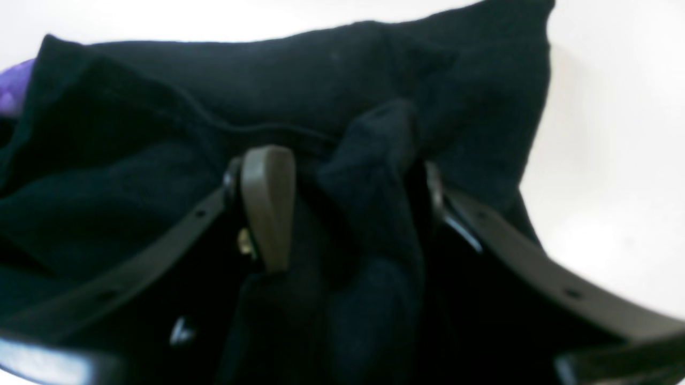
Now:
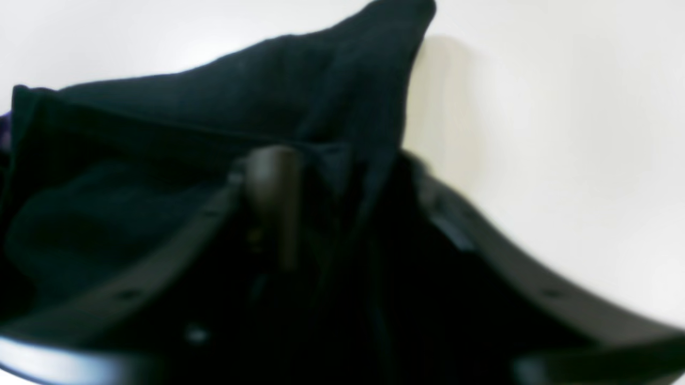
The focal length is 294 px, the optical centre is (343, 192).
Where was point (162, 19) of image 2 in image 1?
out of view
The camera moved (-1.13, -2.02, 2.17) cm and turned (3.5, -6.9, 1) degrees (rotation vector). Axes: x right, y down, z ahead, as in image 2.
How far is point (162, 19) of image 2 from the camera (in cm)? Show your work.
Match in image 1: out of view, so can't triangulate
Depth ≈ 16.8 cm
